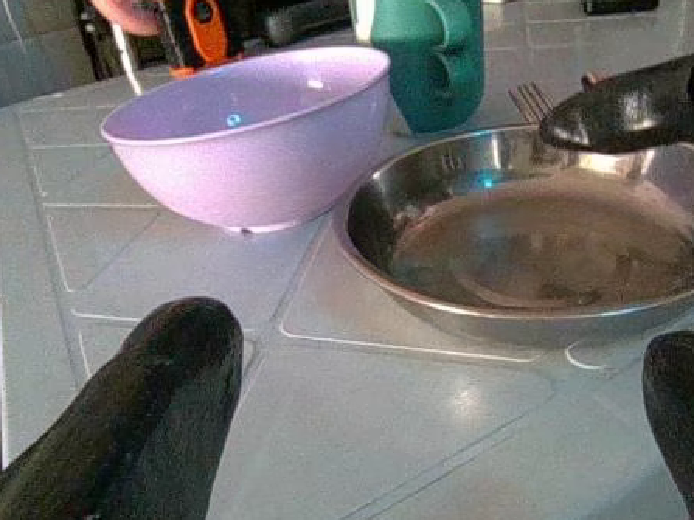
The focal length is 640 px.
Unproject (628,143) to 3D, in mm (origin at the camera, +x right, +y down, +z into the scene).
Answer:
(108, -45, 240)

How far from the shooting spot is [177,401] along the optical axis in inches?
2.91

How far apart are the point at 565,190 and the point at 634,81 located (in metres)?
0.062

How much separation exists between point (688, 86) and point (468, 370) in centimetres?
12.4

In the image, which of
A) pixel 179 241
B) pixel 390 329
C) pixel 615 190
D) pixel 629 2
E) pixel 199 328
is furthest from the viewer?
pixel 629 2

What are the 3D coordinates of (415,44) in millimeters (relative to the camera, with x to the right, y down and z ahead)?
(39, -121, 362)

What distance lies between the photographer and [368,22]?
38.2cm

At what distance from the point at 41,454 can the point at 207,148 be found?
0.214m

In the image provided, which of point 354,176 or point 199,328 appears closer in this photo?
point 199,328

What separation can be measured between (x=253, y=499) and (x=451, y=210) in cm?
16.4

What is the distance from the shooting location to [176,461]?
7.3 centimetres

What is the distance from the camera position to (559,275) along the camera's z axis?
241 mm

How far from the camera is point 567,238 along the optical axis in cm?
25.7

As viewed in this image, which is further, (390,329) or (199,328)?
(390,329)

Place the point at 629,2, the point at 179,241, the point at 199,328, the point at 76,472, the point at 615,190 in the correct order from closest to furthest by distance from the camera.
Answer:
the point at 76,472, the point at 199,328, the point at 615,190, the point at 179,241, the point at 629,2

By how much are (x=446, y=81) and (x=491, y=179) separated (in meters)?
0.097

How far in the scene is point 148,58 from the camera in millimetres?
758

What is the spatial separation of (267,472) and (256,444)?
12 mm

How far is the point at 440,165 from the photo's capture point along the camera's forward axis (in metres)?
0.297

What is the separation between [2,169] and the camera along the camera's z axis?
1.677ft

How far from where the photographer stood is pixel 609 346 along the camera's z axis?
19.3 cm

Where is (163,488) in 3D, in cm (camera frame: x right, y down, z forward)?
(-2.0, 2.5, 7.0)

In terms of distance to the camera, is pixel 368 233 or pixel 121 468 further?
pixel 368 233
